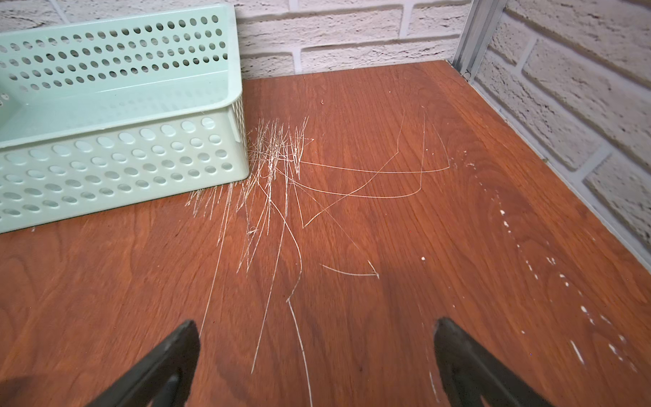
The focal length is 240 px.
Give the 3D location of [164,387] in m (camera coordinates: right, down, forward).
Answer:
(-0.051, 0.054, 0.077)

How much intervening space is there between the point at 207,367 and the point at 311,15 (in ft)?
1.343

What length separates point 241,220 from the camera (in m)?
0.215

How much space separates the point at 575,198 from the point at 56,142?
1.374ft

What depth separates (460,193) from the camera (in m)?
0.226

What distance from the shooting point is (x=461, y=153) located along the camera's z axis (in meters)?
0.256

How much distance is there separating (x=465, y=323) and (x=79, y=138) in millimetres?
293

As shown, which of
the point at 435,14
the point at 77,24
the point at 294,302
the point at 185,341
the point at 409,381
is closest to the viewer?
the point at 185,341

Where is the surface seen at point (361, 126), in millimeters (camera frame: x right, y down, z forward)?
(43, -87, 290)

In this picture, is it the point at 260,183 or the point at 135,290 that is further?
the point at 260,183

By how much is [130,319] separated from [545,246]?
31.3cm

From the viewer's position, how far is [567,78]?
270 mm

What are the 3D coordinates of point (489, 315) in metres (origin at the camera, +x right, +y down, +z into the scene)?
(0.108, 0.069, 0.164)

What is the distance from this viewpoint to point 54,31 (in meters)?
0.295

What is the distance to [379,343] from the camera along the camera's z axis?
155 mm

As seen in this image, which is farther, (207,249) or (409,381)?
(207,249)

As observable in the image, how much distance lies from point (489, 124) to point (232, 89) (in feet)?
0.920

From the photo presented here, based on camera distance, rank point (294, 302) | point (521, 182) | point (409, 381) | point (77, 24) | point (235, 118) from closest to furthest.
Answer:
point (409, 381)
point (294, 302)
point (235, 118)
point (521, 182)
point (77, 24)

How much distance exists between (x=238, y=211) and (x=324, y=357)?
0.435ft

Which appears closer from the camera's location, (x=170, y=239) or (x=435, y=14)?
(x=170, y=239)

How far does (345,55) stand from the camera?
39.5 cm

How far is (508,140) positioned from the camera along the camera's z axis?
0.867 ft

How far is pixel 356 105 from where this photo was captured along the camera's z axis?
318 millimetres
